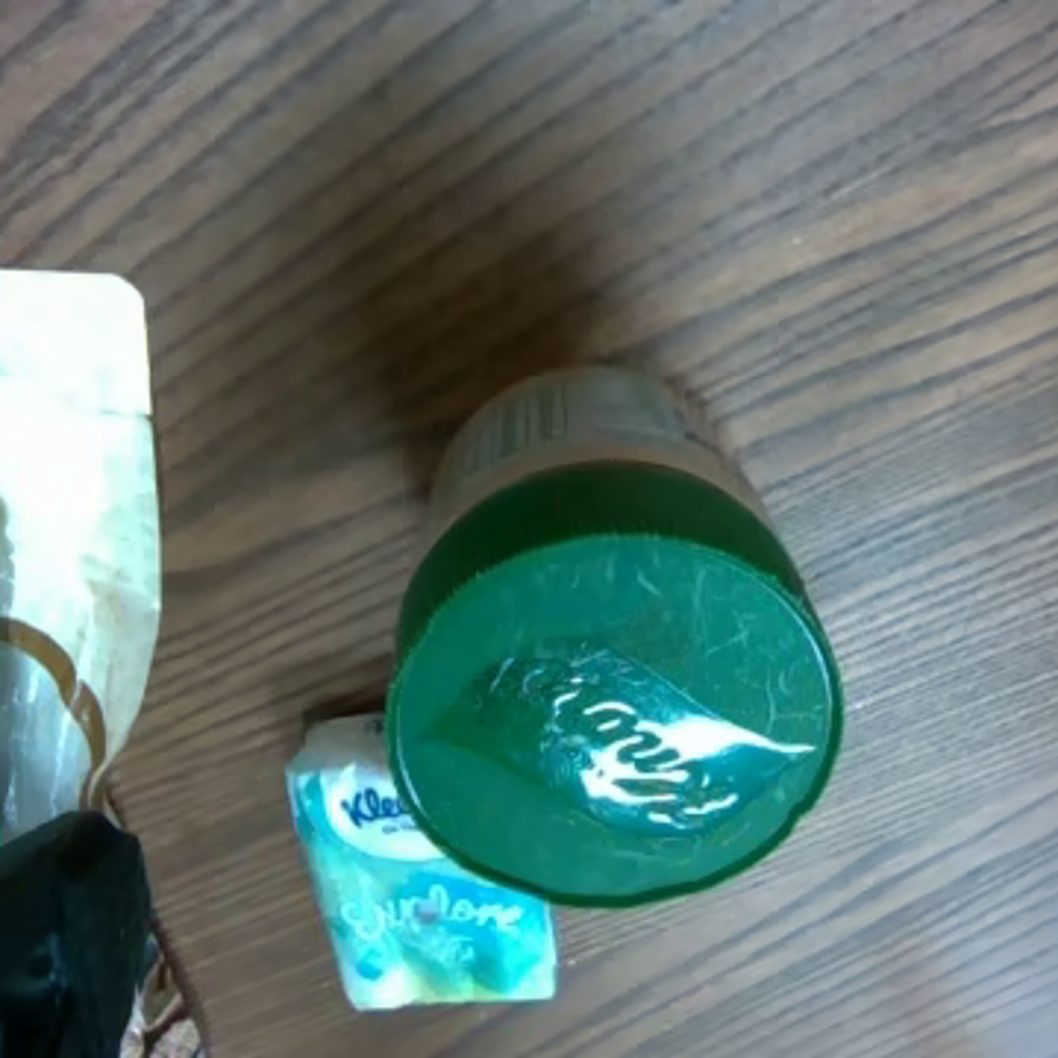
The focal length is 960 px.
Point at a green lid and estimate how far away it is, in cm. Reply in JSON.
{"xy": [612, 700], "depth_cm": 13.2}
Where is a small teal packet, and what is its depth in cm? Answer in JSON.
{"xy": [445, 938], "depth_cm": 22.7}
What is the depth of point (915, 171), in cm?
18.5
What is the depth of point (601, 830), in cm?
13.8
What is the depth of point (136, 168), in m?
0.177
